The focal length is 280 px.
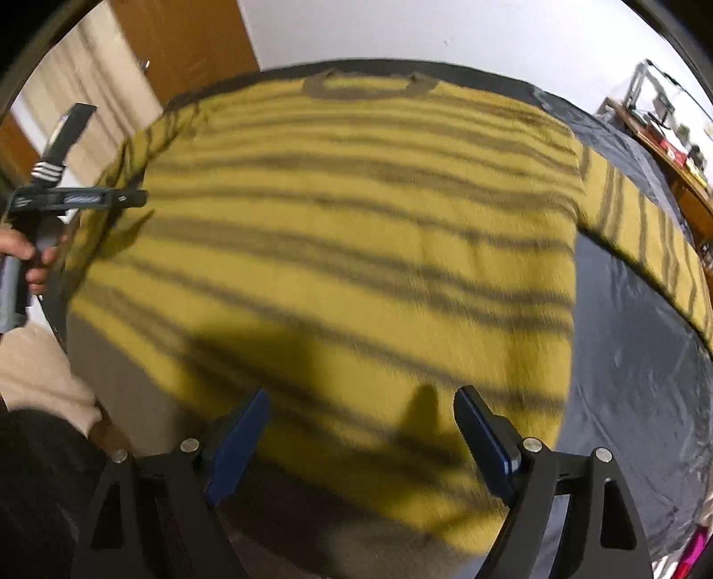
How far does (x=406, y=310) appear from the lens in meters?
0.152

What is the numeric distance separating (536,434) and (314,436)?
11.7 cm

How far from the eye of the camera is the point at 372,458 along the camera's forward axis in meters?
0.121

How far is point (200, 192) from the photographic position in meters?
0.222

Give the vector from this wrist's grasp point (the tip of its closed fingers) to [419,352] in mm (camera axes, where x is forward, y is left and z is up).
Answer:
(12, -29, 13)

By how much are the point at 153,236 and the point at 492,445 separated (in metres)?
0.302

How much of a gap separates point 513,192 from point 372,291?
0.483 feet

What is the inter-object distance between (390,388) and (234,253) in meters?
0.141

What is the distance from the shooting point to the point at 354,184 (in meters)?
0.200

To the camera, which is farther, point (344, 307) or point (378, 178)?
point (378, 178)

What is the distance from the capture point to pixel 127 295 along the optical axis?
180mm

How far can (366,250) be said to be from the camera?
17.1 centimetres

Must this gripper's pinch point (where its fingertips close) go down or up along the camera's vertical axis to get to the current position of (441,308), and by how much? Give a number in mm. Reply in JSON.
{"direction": "up", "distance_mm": 37}

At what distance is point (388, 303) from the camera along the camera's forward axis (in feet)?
0.506

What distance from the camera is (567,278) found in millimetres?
140

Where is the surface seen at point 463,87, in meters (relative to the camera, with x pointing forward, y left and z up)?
(0.274, -0.144, 0.312)

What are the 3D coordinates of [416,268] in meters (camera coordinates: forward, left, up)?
(0.163, -0.033, 0.024)

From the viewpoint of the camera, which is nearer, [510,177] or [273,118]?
[510,177]

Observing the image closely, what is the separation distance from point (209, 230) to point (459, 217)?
19.6 cm

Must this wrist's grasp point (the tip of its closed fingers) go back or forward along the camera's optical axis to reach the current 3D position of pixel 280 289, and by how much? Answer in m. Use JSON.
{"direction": "forward", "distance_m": 0.036}

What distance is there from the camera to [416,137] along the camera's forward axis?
0.225 meters

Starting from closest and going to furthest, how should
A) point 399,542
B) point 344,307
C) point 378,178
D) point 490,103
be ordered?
point 399,542, point 344,307, point 378,178, point 490,103

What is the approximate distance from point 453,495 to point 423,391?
2.30 inches

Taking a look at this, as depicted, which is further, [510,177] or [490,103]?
[490,103]

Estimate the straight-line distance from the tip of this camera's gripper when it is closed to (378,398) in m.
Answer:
0.012

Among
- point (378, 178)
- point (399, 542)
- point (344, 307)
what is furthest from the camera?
point (378, 178)

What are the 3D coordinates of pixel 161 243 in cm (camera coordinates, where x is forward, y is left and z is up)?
(19.9, 18.4, 6.0)
